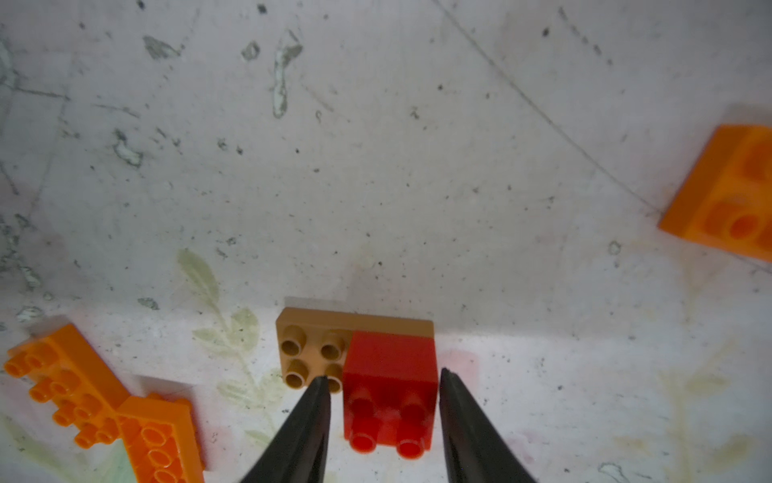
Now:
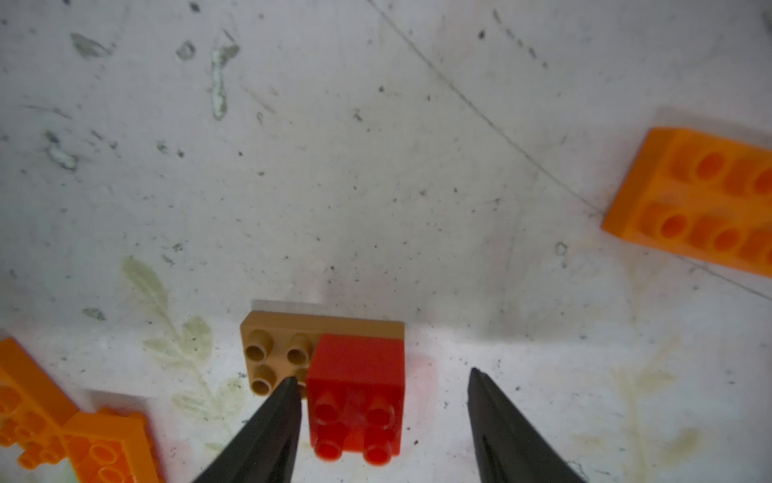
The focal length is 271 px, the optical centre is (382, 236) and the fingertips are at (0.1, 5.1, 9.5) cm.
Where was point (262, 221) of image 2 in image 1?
[314, 216]
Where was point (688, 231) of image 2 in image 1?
[759, 232]
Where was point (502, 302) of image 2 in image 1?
[549, 300]
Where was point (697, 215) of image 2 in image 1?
[767, 215]
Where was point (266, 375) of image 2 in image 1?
[300, 369]
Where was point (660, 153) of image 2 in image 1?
[731, 151]
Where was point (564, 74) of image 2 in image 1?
[629, 71]
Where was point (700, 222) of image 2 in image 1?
[770, 223]
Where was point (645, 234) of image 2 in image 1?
[710, 235]
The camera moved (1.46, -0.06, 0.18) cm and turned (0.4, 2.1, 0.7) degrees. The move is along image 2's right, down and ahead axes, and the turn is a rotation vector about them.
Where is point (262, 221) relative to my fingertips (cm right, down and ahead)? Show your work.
Same point in image 1: (314, 216)
Lens distortion: small
Corrected for the turn = (314, 216) rotated by (-0.4, -2.1, -0.7) degrees = (303, 219)
Shift in x = 303 - 262 = 41 px
Pixels from centre = 303 - 382 = -79 px
Depth = (focal length * move right - pixels from centre * move ahead) / shift = (271 * 1.46 - (-79) * 0.18) / 41 = (395.66 - (-14.22)) / 41 = 409.88 / 41 = 10.0 cm
Right of the camera = (x - centre x) * depth / focal length = (262 - 382) * 10.0 / 271 = -4.4 cm
Down from the camera = (y - centre y) * depth / focal length = (221 - 236) * 10.0 / 271 = -0.6 cm
Offset = (right, down, depth) - fingertips = (-4.4, -0.6, 10.0) - (0.1, 5.1, 9.5) = (-4.5, -5.7, 0.5) cm
Between the fingers? no
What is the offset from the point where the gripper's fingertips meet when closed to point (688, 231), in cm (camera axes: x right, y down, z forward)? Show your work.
Same point in image 1: (759, 232)
Lens distortion: small
Corrected for the turn = (759, 232) rotated by (-0.4, -2.1, -0.7) degrees = (731, 230)
Shift in x = 731 - 688 = 43 px
Pixels from centre = 731 - 382 = 349 px
Depth = (focal length * move right - pixels from centre * move ahead) / shift = (271 * 1.46 - 349 * 0.18) / 43 = (395.66 - 62.82) / 43 = 332.84 / 43 = 7.7 cm
Right of the camera = (x - centre x) * depth / focal length = (688 - 382) * 7.7 / 271 = 8.7 cm
Down from the camera = (y - centre y) * depth / focal length = (231 - 236) * 7.7 / 271 = -0.1 cm
Offset = (right, down, depth) - fingertips = (8.7, -0.1, 7.7) - (0.1, 5.1, 9.5) = (8.6, -5.2, -1.8) cm
Between the fingers? no
